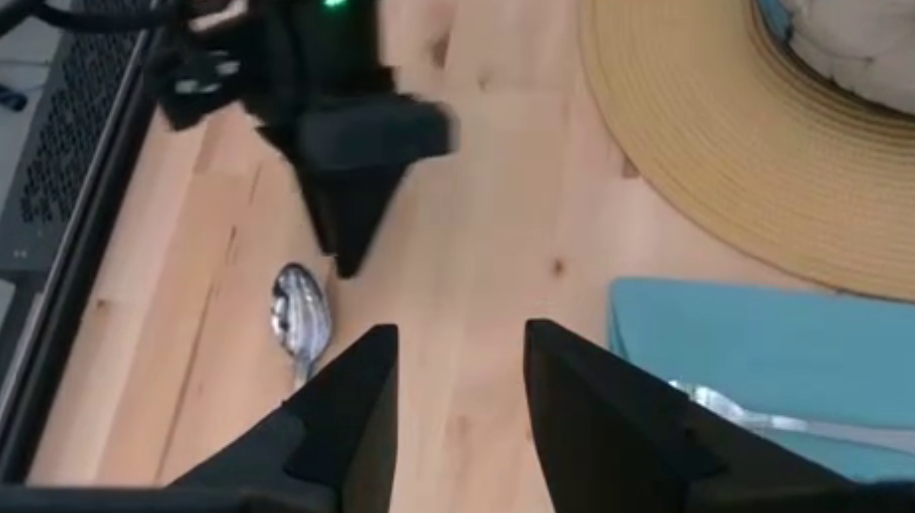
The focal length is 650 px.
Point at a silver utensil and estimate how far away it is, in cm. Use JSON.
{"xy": [299, 301], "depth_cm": 39.0}
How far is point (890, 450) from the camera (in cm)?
29.2
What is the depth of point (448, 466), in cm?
35.3
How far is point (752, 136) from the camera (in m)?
0.365
